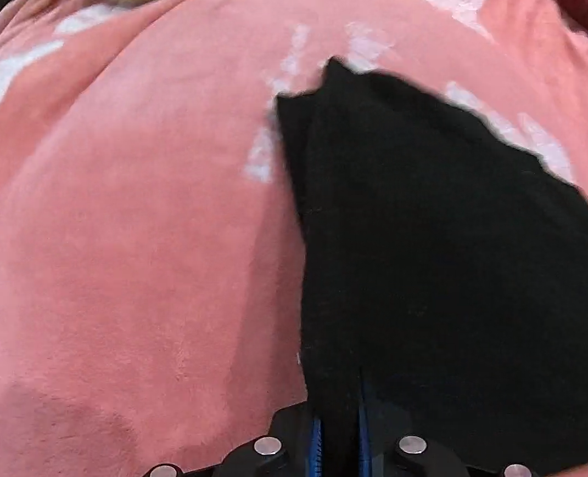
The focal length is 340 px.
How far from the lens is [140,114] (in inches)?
7.60

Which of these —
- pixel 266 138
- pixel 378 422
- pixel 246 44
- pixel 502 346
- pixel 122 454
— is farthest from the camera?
pixel 246 44

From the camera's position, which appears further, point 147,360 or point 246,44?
point 246,44

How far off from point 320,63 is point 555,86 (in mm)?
645

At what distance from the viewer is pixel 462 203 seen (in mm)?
191

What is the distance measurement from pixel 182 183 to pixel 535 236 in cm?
22.9

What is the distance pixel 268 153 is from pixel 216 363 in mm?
114

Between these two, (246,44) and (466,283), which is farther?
(246,44)

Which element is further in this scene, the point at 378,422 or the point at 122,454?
the point at 122,454

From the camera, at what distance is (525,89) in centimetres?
38.4

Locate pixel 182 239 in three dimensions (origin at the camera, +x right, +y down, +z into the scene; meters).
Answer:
(-0.053, -0.001, 0.155)

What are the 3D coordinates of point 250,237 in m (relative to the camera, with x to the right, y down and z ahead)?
(-0.021, -0.001, 0.161)

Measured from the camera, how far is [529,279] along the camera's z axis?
0.176m

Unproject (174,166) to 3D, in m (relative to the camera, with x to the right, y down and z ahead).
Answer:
(-0.065, -0.040, 0.174)

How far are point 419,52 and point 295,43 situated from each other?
13.7 cm

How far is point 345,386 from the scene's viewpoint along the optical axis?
0.329ft

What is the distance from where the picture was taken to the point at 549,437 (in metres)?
0.134

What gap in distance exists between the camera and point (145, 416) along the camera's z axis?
0.117m

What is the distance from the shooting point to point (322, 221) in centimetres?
15.3

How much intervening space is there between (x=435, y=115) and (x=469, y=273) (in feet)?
0.410

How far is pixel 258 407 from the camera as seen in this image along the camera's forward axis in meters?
0.127

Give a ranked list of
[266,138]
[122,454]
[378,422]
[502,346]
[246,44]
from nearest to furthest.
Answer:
[378,422], [122,454], [502,346], [266,138], [246,44]

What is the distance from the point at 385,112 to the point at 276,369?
0.578 ft
